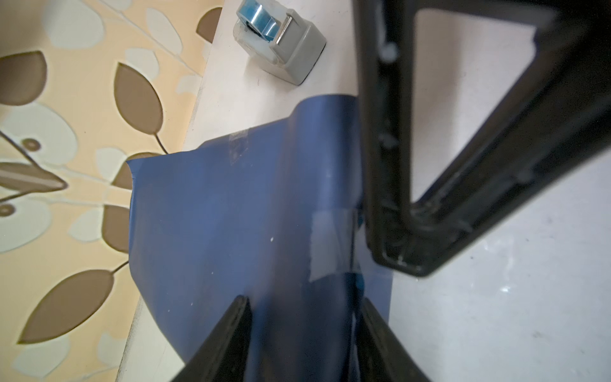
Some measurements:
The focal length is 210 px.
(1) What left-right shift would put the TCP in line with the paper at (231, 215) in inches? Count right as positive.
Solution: -1.7
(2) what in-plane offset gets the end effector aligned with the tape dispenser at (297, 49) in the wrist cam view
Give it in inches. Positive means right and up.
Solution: -0.2, 4.3
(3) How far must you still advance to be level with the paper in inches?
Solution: 1.9
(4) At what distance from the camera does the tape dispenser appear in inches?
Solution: 8.2
